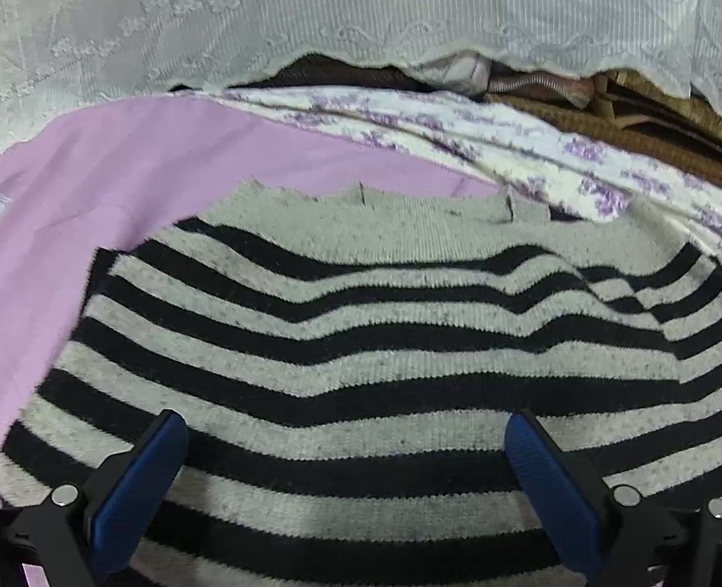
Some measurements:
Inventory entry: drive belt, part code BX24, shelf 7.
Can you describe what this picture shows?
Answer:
A gripper with two fingers is held over a striped knit garment lying on some cloth, with more fabric and a lacy white cloth behind it.
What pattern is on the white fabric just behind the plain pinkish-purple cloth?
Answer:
Purple flowers
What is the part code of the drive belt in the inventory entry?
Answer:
The drive belt's part code is BX24.
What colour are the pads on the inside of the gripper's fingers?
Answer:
Dark blue
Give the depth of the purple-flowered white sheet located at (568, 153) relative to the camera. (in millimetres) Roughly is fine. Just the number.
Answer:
306
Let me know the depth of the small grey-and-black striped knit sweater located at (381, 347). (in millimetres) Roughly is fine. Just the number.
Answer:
150
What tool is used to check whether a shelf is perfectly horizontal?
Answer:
A spirit level
